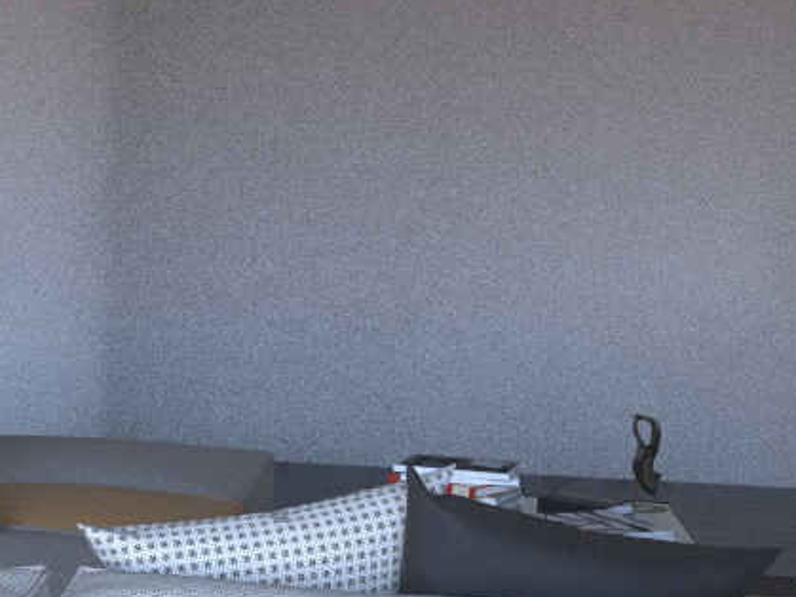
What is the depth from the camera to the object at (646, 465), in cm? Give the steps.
Opposite edges: (647, 415), (645, 499)
Actual span across the line of sight: about 19.4 cm
Apparent span = sqrt((647 - 645)^2 + (499 - 415)^2) = 84 px
Focal length: about 1680 px
Distance from the camera = focal length * actual span / apparent span = 1680 * 19.4 / 84 = 388.0 cm
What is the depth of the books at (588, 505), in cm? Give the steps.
Opposite edges: (537, 503), (629, 503)
Actual span across the line of sight: about 21.1 cm
Apparent span = 629 - 537 = 92 px
Distance from the camera = focal length * actual span / apparent span = 1680 * 21.1 / 92 = 385.3 cm
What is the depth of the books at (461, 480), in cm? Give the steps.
Opposite edges: (388, 477), (519, 480)
Actual span across the line of sight: about 29.9 cm
Apparent span = sqrt((519 - 388)^2 + (480 - 477)^2) = 131 px
Distance from the camera = focal length * actual span / apparent span = 1680 * 29.9 / 131 = 383.5 cm
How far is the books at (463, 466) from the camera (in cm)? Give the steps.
Opposite edges: (390, 468), (520, 463)
Actual span across the line of sight: about 29.9 cm
Apparent span = sqrt((520 - 390)^2 + (468 - 463)^2) = 130 px
Distance from the camera = focal length * actual span / apparent span = 1680 * 29.9 / 130 = 386.4 cm
